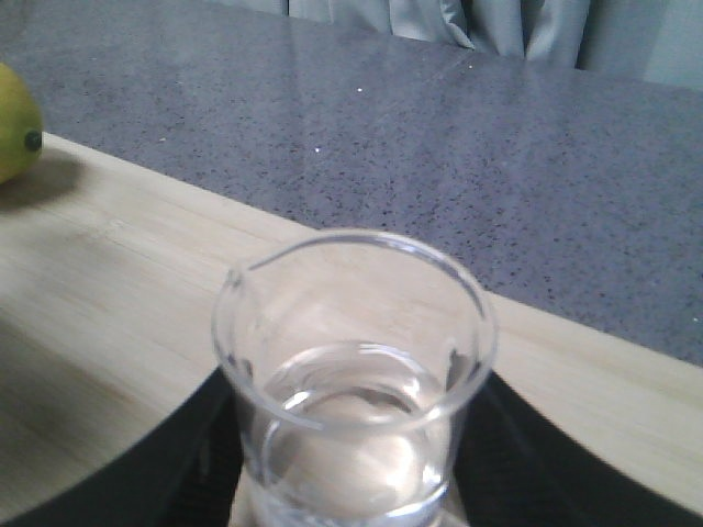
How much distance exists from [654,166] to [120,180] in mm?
287

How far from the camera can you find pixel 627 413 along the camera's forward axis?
15.6 centimetres

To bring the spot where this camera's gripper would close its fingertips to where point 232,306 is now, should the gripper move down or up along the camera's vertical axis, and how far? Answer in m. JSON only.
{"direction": "up", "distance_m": 0.021}

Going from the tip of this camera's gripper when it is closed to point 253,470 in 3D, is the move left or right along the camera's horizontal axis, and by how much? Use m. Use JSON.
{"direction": "left", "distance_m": 0.021}

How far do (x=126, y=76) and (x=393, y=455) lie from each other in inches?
15.62

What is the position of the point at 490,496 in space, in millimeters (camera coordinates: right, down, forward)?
(23, 41, 91)

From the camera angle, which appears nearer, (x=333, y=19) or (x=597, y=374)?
(x=597, y=374)

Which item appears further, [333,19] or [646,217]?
[333,19]

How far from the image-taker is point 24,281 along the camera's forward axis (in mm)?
195

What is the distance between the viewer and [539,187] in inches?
11.39

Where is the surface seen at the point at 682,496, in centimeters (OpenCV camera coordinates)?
(8.2, 6.2, 13.6)

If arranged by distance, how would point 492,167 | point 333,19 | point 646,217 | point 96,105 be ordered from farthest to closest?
point 333,19 → point 96,105 → point 492,167 → point 646,217

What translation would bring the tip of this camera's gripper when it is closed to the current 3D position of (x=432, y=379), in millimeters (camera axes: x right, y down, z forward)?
(18, -1, 13)

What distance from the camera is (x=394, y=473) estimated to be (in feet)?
0.345

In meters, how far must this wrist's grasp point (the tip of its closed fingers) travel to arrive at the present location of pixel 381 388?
0.015

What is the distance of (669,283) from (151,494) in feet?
0.732

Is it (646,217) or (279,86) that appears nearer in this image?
(646,217)

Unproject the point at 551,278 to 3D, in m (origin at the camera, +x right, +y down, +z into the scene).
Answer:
(0.083, 0.011, 0.228)

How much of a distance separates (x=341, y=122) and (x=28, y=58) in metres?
0.279

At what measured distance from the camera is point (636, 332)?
0.666 ft

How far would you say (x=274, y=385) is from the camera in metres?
0.123

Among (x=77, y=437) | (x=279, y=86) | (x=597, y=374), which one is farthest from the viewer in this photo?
(x=279, y=86)

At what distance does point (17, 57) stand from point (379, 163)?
334mm

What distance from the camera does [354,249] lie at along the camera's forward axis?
118mm

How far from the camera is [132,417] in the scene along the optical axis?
5.96 inches

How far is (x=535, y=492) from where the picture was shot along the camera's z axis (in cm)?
7.1

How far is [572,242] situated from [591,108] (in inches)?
6.79
